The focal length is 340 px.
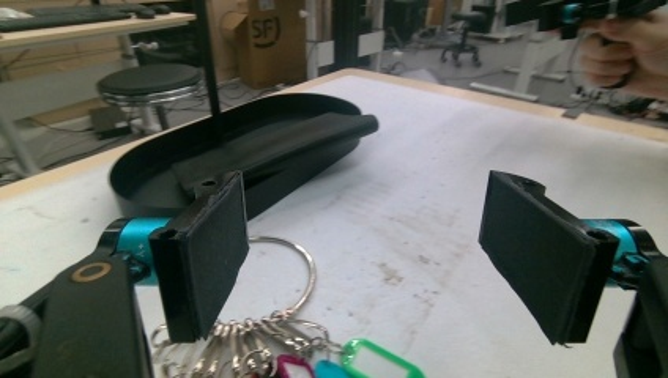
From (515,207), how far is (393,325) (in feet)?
0.475

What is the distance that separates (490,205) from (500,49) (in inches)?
174.04

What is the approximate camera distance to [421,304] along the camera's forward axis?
222mm

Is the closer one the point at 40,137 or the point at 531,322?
the point at 531,322

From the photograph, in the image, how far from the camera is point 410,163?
14.91 inches

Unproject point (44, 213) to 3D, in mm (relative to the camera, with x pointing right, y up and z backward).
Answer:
(-257, -22, -301)

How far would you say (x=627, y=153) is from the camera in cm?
40.0

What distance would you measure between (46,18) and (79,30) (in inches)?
7.68

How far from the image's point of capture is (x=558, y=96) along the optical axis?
8.179 feet

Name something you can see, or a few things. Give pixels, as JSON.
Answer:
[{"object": "ring", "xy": [295, 260]}, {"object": "tags", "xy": [347, 367]}]

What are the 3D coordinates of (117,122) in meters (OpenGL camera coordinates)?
(-1.231, 0.381, -1.928)

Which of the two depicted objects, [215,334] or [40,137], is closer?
[215,334]

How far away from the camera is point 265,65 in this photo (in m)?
2.563

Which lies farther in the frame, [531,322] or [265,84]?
[265,84]

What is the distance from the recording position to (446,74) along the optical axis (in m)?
2.940

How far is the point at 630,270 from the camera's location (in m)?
0.069

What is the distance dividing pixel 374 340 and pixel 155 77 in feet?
3.731

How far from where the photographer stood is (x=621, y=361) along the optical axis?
0.067m
